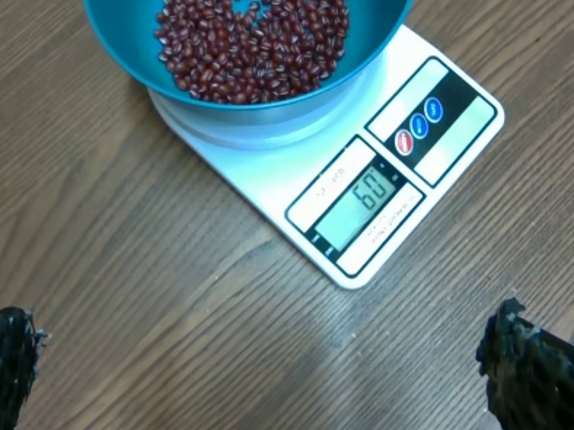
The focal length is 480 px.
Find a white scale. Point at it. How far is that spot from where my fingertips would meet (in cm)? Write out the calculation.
Where the fingertips would meet: at (261, 336), depth: about 9.5 cm
White scale: at (346, 169), depth: about 28.1 cm
Forward = object depth - fingertip depth = 28.1 - 9.5 = 18.6 cm
Right of the fingertips: about 4.8 cm
Down from the fingertips: about -3.3 cm
Total distance = sqrt(forward^2 + right^2 + down^2) = sqrt(18.6^2 + 4.8^2 + (-3.3)^2) = 19.5 cm
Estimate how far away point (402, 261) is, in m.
0.28
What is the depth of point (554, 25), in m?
0.32
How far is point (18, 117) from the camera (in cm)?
32.7
